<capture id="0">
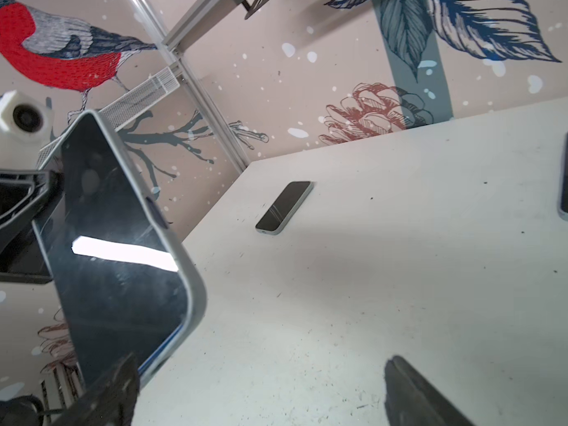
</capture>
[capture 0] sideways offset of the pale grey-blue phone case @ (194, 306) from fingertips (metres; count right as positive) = -0.026
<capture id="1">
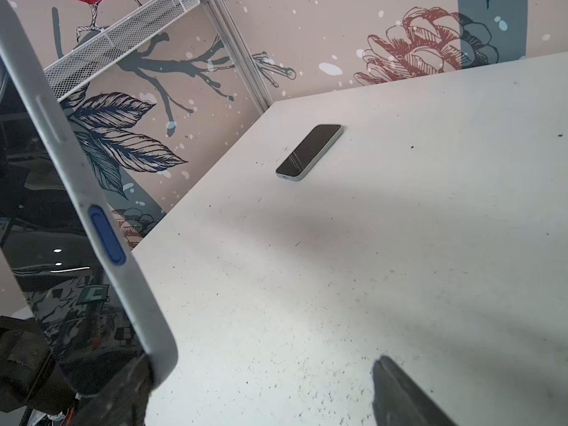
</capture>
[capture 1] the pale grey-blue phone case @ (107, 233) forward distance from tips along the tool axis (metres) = 0.020
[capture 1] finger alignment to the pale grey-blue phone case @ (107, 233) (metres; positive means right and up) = [-0.051, +0.039]
